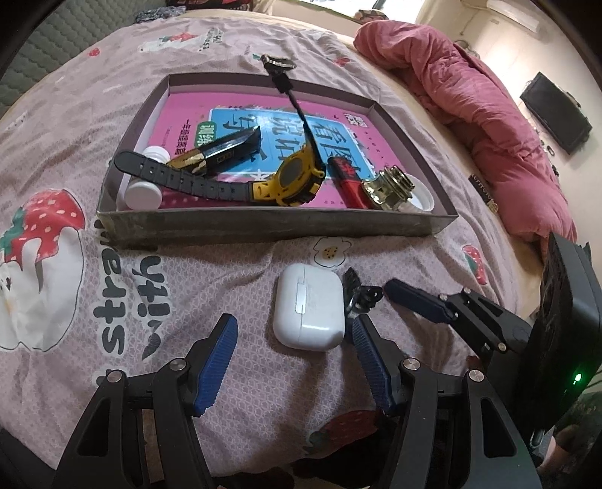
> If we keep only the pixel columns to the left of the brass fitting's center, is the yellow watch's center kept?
yes
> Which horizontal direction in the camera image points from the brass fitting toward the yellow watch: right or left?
left
